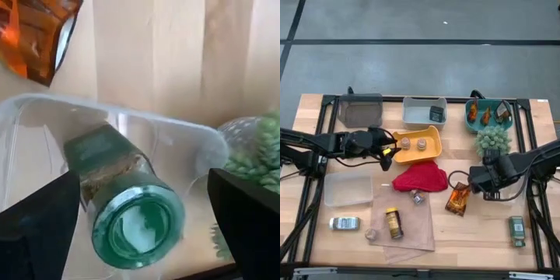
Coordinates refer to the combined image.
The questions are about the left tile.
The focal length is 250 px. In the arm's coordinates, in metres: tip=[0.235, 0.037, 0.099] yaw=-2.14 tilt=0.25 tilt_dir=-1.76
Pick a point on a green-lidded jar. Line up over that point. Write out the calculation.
Green-lidded jar: at (129, 210)
Spot straight below the gripper: (135, 174)
Error right in the image ≈ -0.005 m
Error up in the image ≈ -0.012 m
Image right, in the arm's axes = (cos(yaw), sin(yaw)) = (cos(-2.14), sin(-2.14)) = (-0.539, -0.842)
Image up, in the arm's axes = (-sin(yaw), cos(yaw)) = (0.842, -0.539)
Move = error right × image right + error up × image up = -0.005 × (-0.539, -0.842) + (-0.012) × (0.842, -0.539) = (-0.007, 0.011) m
New position = tip + move = (0.235, 0.037) + (-0.007, 0.011) = (0.228, 0.048) m
Distance to move = √((-0.007)² + 0.011²) = 0.013 m
Lined up to begin with (within 0.02 m)? 0.013 < 0.02, so yes
